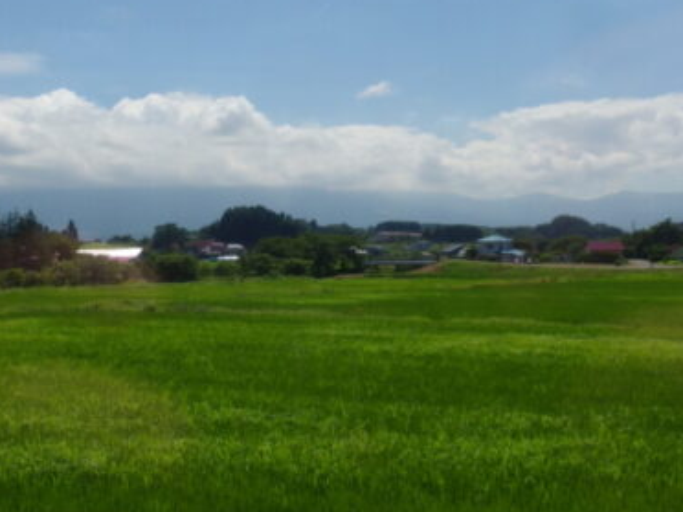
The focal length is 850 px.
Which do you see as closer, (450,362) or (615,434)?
(615,434)

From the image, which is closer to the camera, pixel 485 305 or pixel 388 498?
pixel 388 498

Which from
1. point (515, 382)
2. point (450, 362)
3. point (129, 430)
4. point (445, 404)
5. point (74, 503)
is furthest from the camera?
point (450, 362)

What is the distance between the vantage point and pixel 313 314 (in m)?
34.6

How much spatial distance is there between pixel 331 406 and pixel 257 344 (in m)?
9.49

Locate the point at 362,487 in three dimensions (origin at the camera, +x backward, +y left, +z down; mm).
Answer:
(-6824, -152, 1783)

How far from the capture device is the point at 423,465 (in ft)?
24.9

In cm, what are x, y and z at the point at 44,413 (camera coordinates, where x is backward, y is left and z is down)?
(-1006, 351, 186)

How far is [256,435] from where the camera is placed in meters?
9.11

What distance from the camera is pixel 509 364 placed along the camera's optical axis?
16268 millimetres

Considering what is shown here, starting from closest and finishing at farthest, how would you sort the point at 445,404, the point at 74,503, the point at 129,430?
the point at 74,503
the point at 129,430
the point at 445,404

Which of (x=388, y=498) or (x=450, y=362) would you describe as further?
(x=450, y=362)

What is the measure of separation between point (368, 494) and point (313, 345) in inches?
531

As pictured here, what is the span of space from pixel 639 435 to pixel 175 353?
36.0 ft

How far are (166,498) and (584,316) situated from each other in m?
27.5

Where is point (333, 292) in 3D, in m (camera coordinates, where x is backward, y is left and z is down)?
(-53.17, 0.56, 2.24)

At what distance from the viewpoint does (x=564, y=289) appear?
52.7 metres

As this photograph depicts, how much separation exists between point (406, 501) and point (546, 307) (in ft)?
104

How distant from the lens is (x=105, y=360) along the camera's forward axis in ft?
54.2

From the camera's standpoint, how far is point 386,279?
75.9 metres

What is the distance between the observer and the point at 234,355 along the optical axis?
1781 centimetres

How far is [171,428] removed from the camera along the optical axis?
30.7 ft

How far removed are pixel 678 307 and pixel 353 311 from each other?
1314 cm
